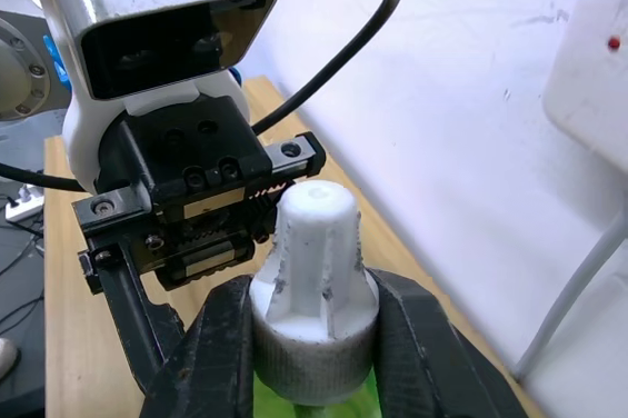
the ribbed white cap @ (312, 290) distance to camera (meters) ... 0.08
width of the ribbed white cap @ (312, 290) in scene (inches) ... 1
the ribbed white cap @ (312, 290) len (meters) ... 0.04
